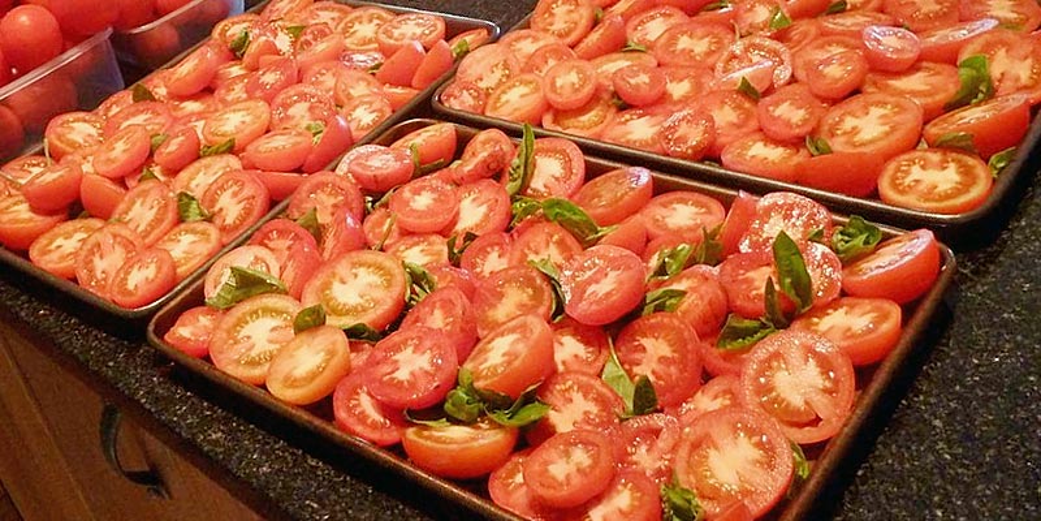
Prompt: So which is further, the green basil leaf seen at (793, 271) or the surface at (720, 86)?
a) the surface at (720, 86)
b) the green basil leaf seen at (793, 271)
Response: a) the surface at (720, 86)

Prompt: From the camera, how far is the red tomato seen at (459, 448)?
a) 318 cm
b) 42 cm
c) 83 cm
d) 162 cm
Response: c) 83 cm

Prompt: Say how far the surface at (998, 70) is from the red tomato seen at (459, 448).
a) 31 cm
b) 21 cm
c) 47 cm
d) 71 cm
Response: c) 47 cm

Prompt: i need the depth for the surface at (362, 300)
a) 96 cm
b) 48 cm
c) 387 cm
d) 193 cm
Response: a) 96 cm

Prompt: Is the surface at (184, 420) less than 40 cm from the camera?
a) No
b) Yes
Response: a) No

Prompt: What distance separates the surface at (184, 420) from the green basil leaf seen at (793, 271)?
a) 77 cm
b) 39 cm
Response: b) 39 cm

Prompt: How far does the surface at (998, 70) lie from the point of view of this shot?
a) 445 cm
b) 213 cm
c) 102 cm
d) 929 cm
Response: c) 102 cm

